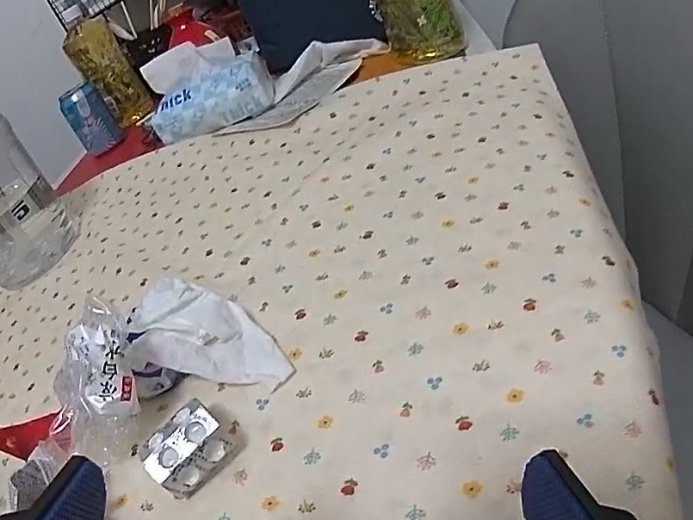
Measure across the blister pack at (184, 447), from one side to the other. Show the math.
Real size ~ 3.4 cm
Edge pixels: (162, 425), (212, 475)
Size in the image = sqrt((212 - 162)**2 + (475 - 425)**2) = 71 px
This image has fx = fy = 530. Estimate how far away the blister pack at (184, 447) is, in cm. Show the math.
Distance from the camera = focal length * real size / size in the image = 530 * 3.4 / 71 = 25.4 cm
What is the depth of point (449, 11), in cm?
49.7
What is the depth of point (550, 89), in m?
0.415
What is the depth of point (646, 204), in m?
0.497
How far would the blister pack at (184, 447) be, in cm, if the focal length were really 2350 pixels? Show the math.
Distance from the camera = focal length * real size / size in the image = 2350 * 3.4 / 71 = 112.5 cm
